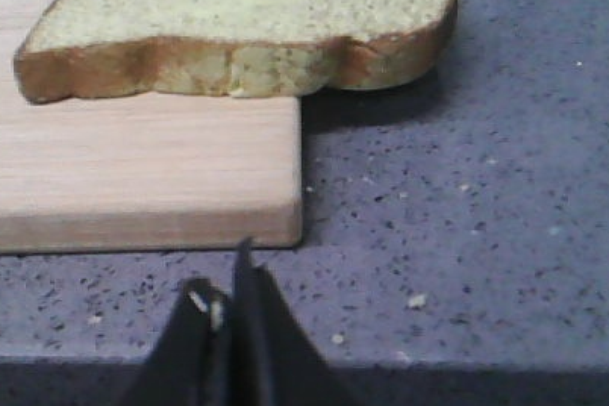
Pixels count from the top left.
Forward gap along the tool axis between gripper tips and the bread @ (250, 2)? Roughly 16.2 centimetres.
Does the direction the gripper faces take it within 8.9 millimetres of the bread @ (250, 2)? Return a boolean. False
